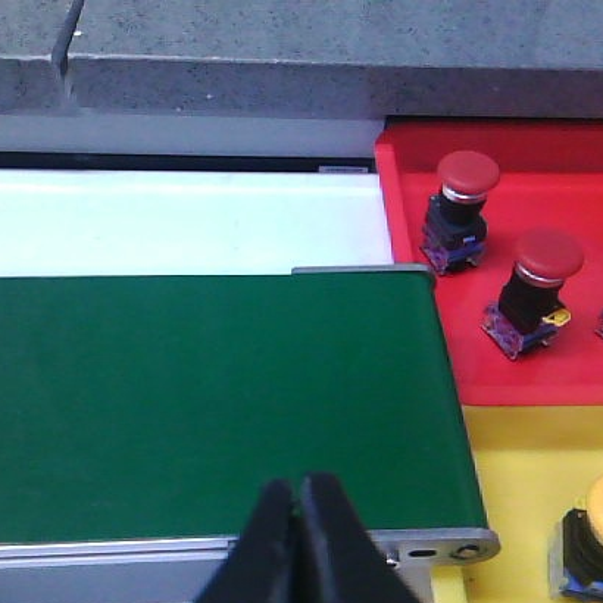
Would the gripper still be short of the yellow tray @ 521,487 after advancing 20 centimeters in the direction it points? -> Yes.
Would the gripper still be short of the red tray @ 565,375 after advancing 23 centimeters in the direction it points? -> Yes.
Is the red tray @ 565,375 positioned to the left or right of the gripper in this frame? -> I'm going with right.
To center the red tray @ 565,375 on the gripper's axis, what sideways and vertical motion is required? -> The in-plane displacement from the gripper axis to the red tray @ 565,375 amounts to 15.7 centimeters right and 10.5 centimeters down.
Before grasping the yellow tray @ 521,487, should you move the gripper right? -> Yes.
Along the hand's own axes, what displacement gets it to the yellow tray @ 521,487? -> You'd move 11.6 centimeters right, 14.2 centimeters down and 23.9 centimeters forward.
